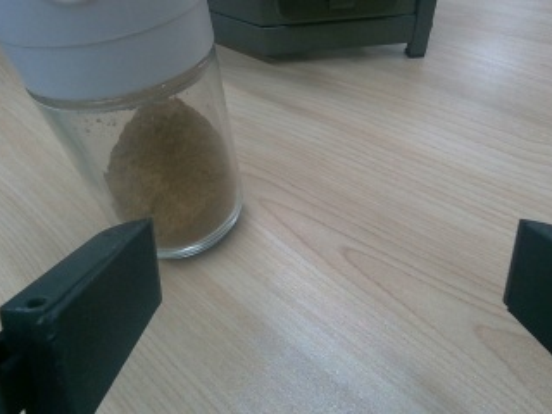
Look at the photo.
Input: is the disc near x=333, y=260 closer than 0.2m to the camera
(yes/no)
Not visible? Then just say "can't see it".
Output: can't see it
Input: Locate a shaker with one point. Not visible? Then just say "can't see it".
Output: x=140, y=130
